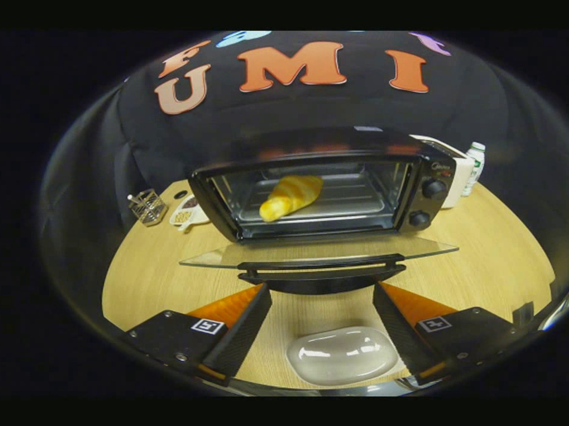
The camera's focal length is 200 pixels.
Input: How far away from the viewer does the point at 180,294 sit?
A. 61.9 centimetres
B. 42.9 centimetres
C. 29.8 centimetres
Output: C. 29.8 centimetres
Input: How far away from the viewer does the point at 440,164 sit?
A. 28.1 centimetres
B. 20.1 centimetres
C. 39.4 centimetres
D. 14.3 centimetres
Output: B. 20.1 centimetres
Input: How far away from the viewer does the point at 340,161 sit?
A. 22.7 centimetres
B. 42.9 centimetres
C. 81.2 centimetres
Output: A. 22.7 centimetres
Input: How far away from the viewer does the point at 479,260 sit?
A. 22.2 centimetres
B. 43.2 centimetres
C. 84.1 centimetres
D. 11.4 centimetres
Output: A. 22.2 centimetres
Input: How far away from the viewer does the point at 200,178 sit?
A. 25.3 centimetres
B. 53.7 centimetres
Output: A. 25.3 centimetres
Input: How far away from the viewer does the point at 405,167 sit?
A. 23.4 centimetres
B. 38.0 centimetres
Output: A. 23.4 centimetres
